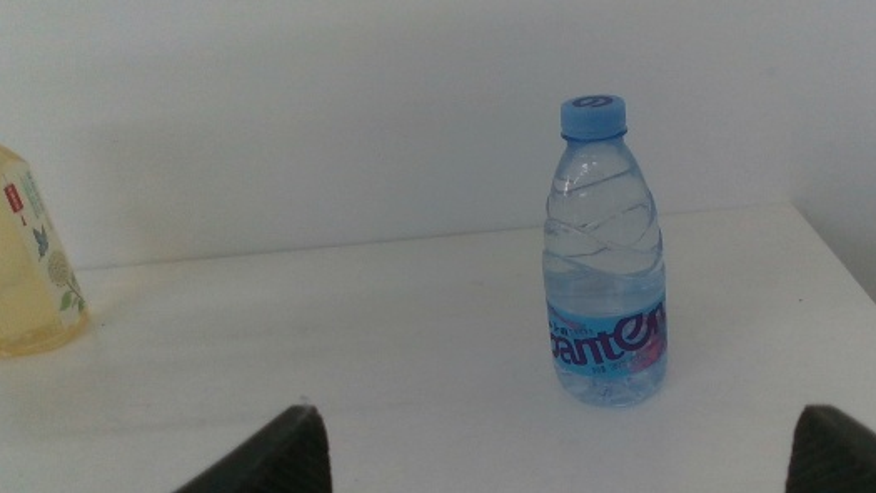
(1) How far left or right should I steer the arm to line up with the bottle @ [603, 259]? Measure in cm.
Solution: Right 3.4 centimeters
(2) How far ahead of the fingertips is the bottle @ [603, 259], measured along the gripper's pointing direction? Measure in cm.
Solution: 24.8 centimeters
